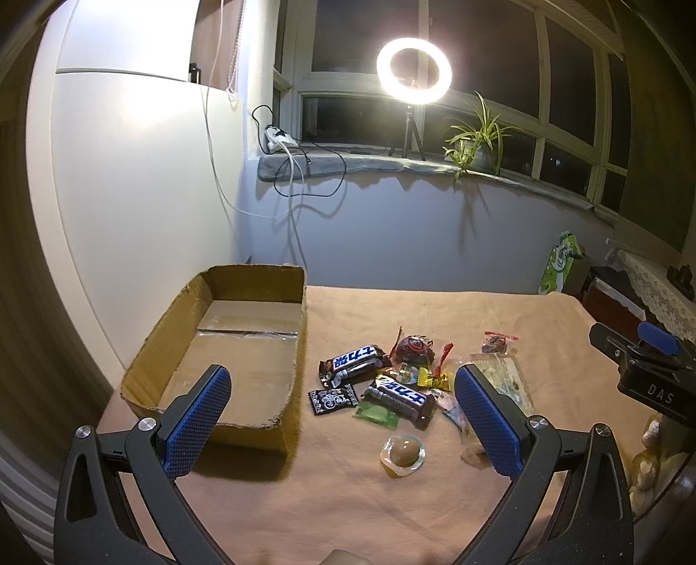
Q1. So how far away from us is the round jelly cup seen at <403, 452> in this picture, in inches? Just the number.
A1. 8.0

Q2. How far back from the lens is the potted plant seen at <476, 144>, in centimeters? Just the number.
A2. 64.0

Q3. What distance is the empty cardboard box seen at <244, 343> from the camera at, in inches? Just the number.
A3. 12.6

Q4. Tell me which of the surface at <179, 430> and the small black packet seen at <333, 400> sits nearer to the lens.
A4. surface at <179, 430>

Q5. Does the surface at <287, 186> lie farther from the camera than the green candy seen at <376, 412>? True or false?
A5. true

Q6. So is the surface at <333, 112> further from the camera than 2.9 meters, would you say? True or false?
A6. false

